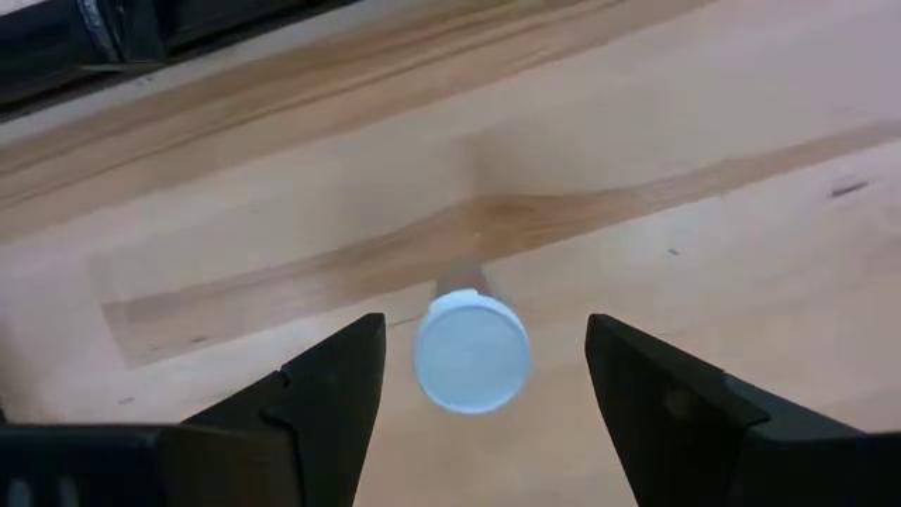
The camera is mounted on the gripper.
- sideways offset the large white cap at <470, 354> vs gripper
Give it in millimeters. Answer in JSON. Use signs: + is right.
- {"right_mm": -6}
